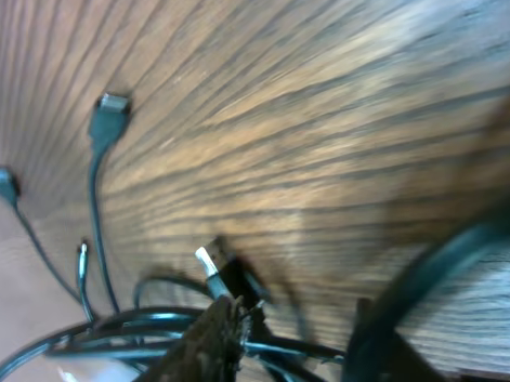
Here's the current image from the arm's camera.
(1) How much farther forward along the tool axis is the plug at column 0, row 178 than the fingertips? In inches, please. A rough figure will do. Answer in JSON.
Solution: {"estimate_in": 7}
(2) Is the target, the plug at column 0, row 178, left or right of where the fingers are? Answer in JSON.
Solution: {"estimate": "left"}
